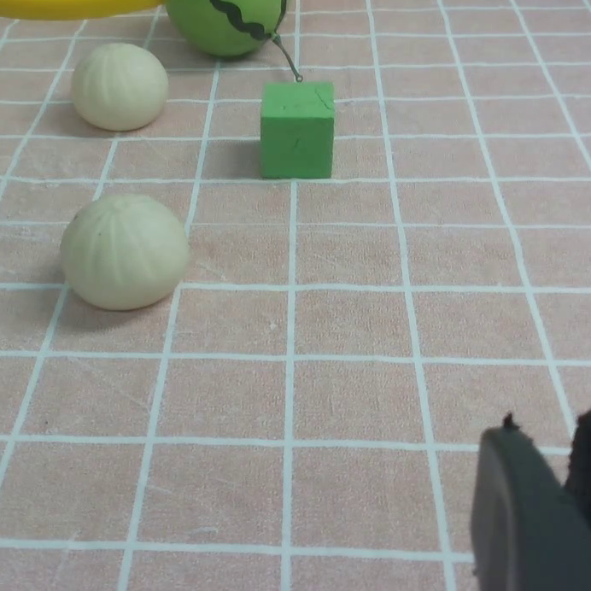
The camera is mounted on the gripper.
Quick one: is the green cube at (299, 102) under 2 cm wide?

no

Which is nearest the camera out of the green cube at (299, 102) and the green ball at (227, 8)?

the green cube

